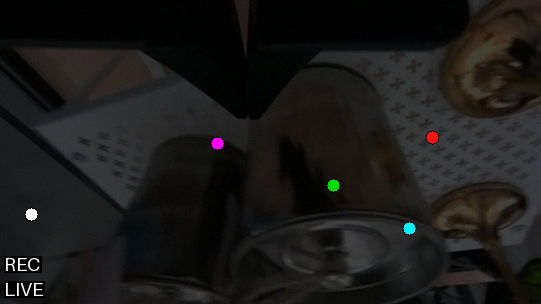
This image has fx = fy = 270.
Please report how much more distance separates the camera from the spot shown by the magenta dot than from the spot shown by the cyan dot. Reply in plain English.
8.7 centimetres, approximately.
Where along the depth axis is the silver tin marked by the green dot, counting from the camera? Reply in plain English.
8.7 centimetres from the camera.
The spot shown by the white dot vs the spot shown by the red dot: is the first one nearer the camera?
no
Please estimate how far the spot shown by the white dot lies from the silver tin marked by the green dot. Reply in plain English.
279.9 centimetres
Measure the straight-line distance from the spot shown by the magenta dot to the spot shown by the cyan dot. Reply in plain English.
Roughly 11.9 centimetres.
